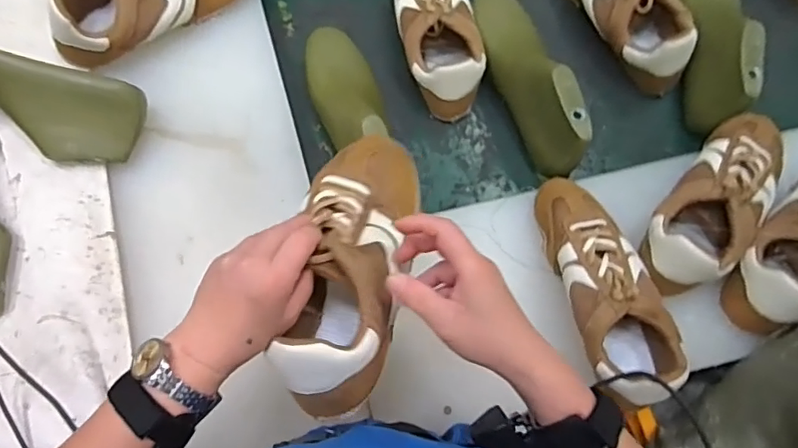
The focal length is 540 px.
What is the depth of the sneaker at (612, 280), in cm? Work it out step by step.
Edges: (559, 178), (658, 403)
Actual size across the view ~ 26.1 cm
Size in the image = sqrt((658 - 559)**2 + (403 - 178)**2) = 246 px
Distance = focal length * actual size / size in the image = 540 * 26.1 / 246 = 57.3 cm
